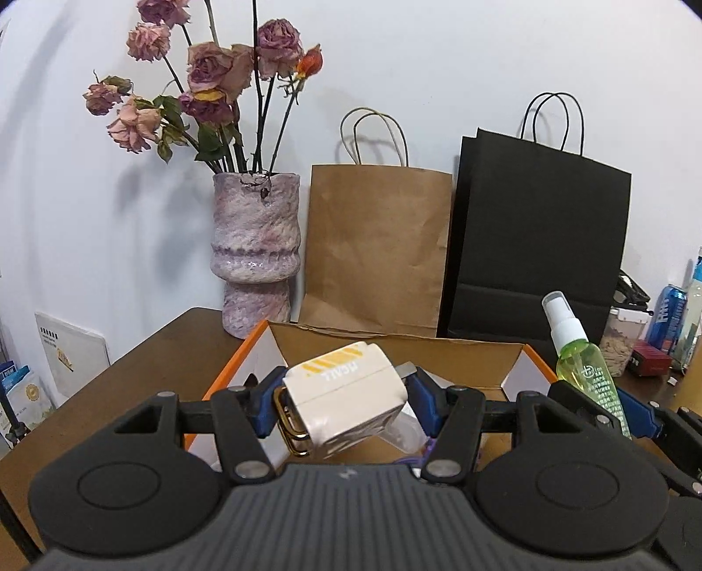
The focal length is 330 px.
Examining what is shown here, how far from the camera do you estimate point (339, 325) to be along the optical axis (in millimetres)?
473

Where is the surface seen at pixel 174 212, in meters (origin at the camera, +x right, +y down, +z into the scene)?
(-0.332, -0.152, 0.545)

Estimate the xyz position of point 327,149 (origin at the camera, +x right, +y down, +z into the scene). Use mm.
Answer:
(-34, -223, 477)

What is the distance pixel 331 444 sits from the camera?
11.5cm

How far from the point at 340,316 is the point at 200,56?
1.273 feet

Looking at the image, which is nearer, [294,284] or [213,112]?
[213,112]

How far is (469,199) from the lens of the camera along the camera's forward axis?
374 mm

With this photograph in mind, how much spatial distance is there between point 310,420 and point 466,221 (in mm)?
343

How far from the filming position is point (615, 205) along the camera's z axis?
0.329m

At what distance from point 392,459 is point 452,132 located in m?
0.447

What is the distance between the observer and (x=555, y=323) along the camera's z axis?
0.175 metres

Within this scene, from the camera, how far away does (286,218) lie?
0.426 m

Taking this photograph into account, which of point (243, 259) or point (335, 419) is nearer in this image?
point (335, 419)

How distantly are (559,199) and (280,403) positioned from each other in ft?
1.348

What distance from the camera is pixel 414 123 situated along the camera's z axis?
0.445 metres

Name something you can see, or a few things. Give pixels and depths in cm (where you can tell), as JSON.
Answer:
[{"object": "brown paper bag", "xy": [377, 245], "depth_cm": 44.3}, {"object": "brown table", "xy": [145, 365], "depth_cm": 36.6}, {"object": "open orange cardboard box", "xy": [246, 352], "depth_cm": 30.8}, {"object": "black paper bag", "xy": [535, 236], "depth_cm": 36.8}, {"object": "gold ring", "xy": [296, 432]}]

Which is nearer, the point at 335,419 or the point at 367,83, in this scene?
the point at 335,419

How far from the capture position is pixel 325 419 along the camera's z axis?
0.369 ft
